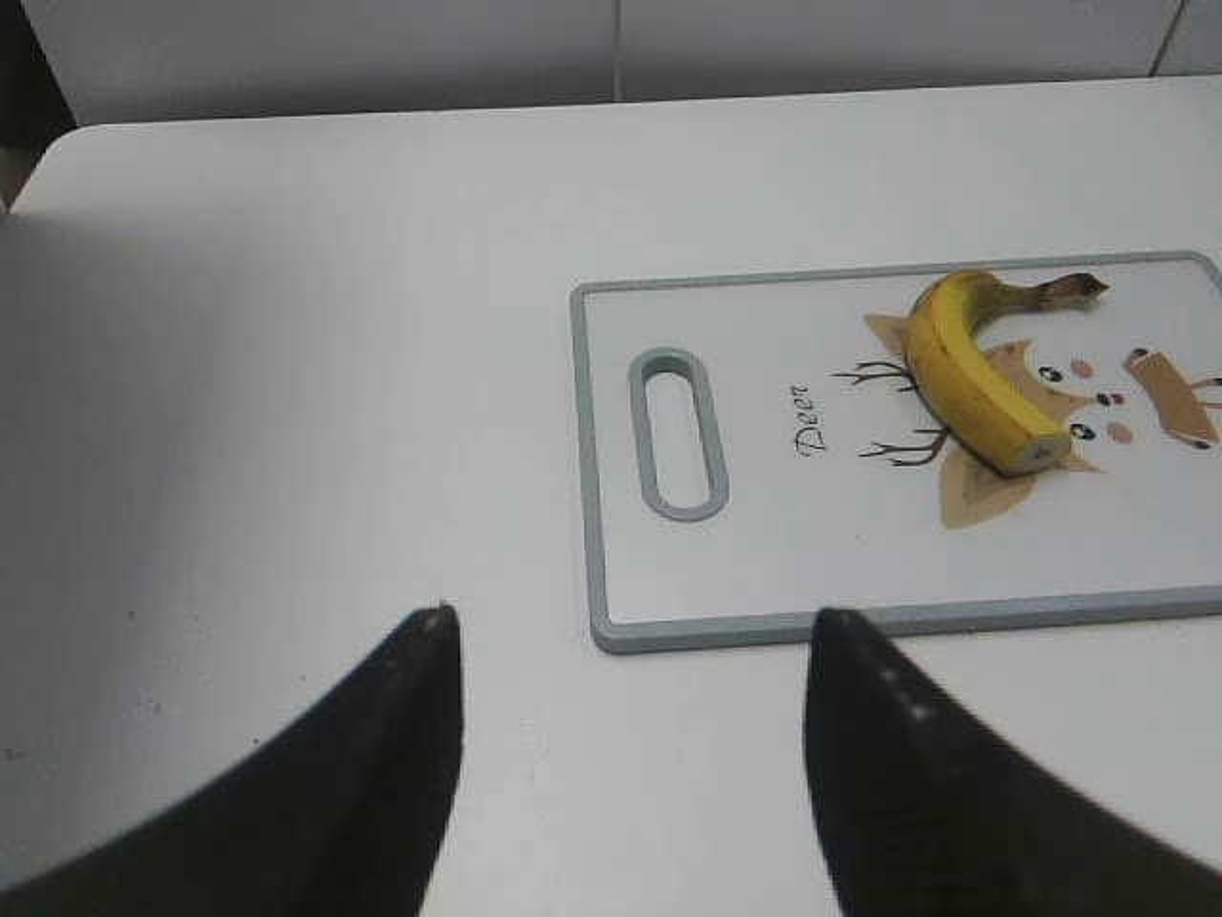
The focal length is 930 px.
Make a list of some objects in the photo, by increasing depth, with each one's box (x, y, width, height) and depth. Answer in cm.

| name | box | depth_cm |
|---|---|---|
| white cutting board | [573, 252, 649, 399] | 43.5 |
| yellow banana | [903, 271, 204, 205] | 45.2 |

